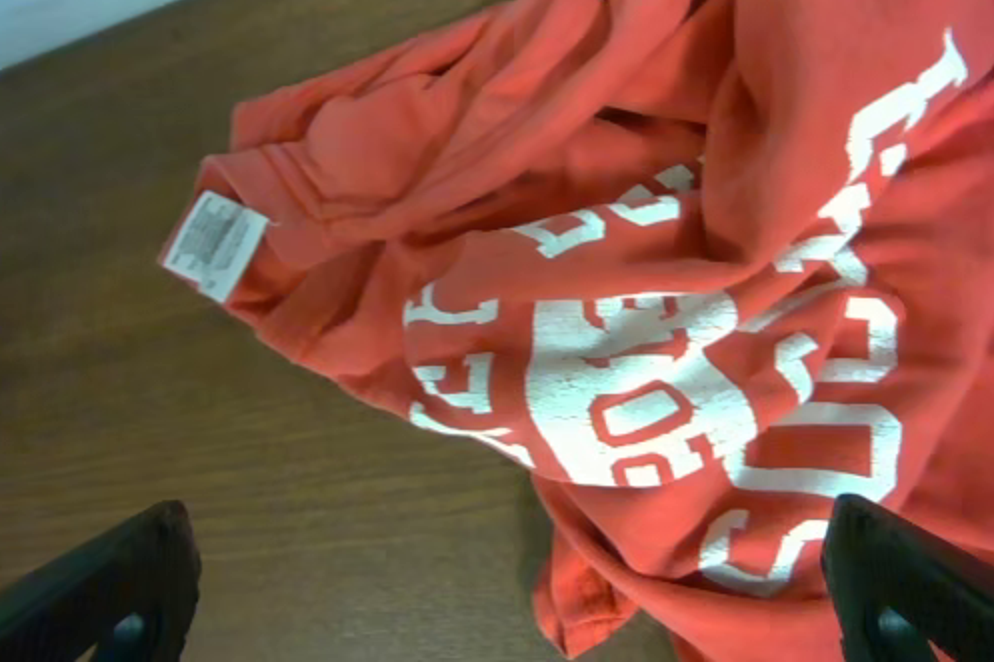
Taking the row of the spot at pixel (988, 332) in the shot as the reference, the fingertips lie below it.
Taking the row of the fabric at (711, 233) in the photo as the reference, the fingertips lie below it.
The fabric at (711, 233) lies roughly 12.8cm from the fingertips.
